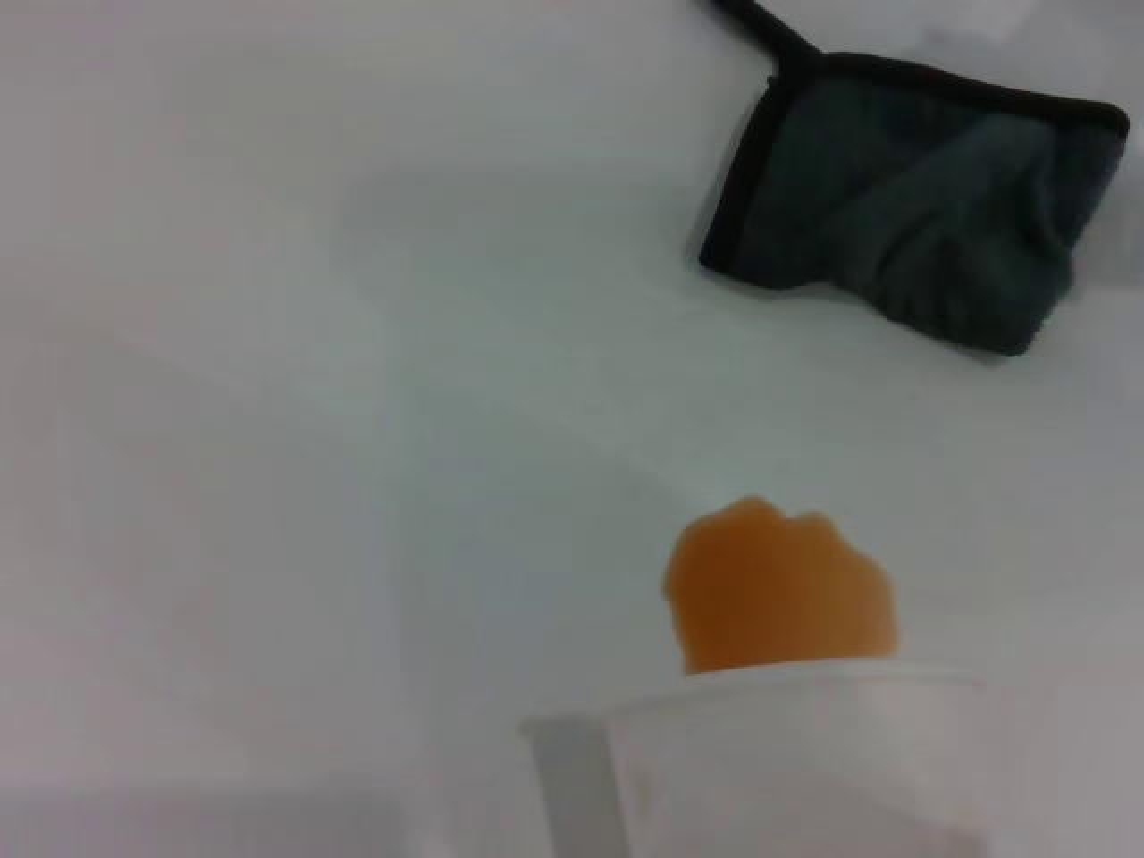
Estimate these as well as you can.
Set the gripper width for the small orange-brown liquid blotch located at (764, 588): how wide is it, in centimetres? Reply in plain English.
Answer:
The small orange-brown liquid blotch located at (764, 588) is roughly 4.0 centimetres across.
